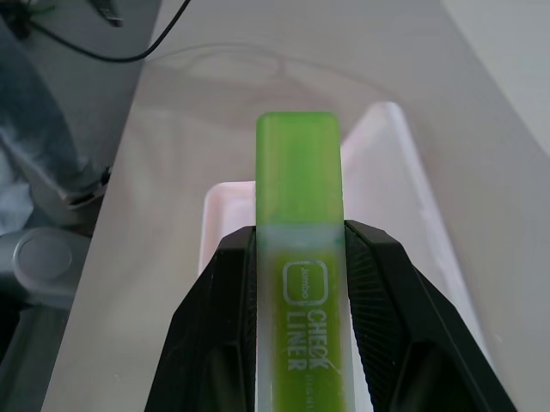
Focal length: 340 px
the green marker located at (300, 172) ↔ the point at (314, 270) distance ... 3 cm
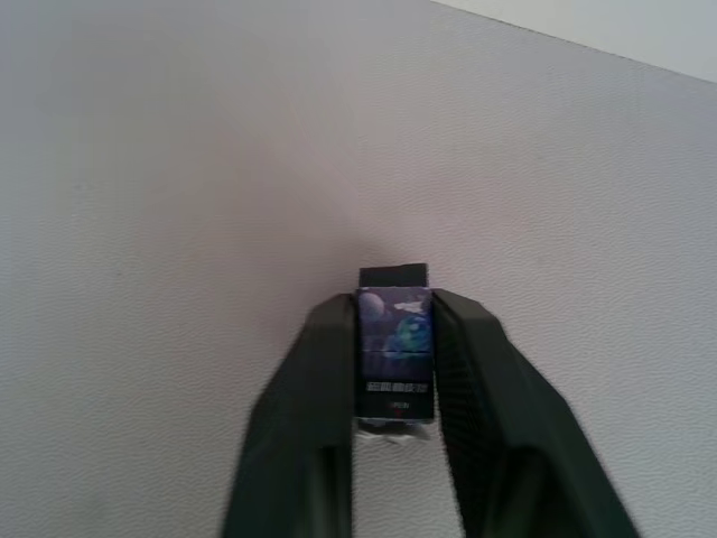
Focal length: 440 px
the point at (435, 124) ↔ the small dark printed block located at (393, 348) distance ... 7 cm
